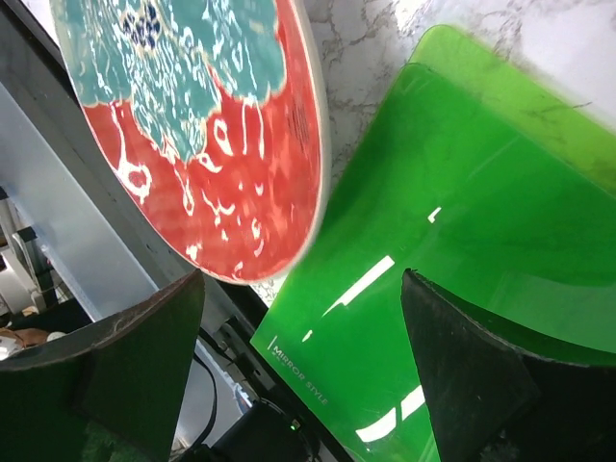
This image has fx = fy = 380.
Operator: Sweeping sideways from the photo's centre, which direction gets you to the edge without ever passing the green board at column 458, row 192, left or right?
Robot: Left.
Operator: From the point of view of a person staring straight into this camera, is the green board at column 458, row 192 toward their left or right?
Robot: Left.
